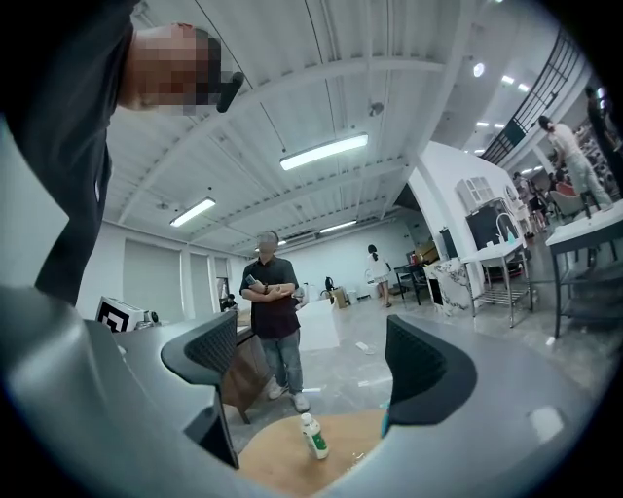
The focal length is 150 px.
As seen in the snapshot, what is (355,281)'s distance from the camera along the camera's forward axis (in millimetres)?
4785

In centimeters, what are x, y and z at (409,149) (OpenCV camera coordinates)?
(178.0, -170.3, 205.7)

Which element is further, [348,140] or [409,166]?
[409,166]

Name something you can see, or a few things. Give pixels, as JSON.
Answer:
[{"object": "white bottle", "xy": [312, 437]}]

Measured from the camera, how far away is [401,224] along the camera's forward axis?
473.7cm

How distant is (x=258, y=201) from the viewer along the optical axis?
2895mm

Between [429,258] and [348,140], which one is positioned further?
[429,258]

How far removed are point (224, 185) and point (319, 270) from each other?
12.839 feet

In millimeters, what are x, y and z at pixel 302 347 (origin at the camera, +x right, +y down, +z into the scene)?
(-113, 1625, 2041)

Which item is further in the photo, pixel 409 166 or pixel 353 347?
pixel 409 166

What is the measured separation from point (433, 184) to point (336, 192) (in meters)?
1.977

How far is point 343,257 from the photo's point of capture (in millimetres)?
4993

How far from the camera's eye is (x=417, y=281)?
2951mm

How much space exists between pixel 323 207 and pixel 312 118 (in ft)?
8.157

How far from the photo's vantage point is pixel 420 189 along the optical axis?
2.635 metres

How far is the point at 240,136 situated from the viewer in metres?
1.463

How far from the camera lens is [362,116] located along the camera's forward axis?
4.925ft

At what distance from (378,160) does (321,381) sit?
3471 mm
